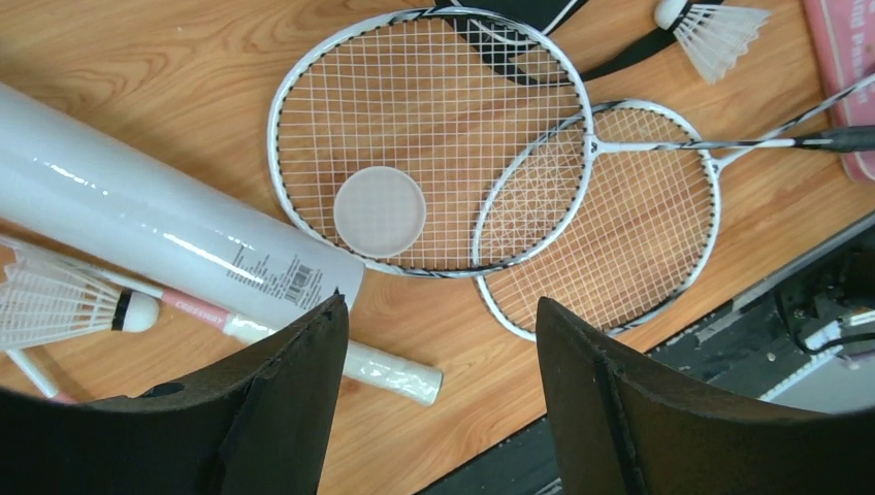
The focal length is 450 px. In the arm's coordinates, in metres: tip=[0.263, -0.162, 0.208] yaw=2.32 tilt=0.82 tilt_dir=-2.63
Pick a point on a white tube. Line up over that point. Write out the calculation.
White tube: at (89, 193)
Spot straight below the gripper: (378, 249)
Error right in the image ≈ -0.158 m
Error up in the image ≈ 0.037 m
Image right, in the arm's axes = (cos(yaw), sin(yaw)) = (cos(2.32), sin(2.32)) = (-0.681, 0.732)
Image up, in the arm's axes = (-sin(yaw), cos(yaw)) = (-0.732, -0.681)
Move = error right · image right + error up · image up = -0.158 · (-0.681, 0.732) + 0.037 · (-0.732, -0.681) = (0.081, -0.141) m
New position = tip + move = (0.263, -0.162) + (0.081, -0.141) = (0.344, -0.303) m
Distance to move = √(0.081² + (-0.141)²) = 0.163 m
Already lined up (within 0.02 m)? 0.163 ≥ 0.02, so no
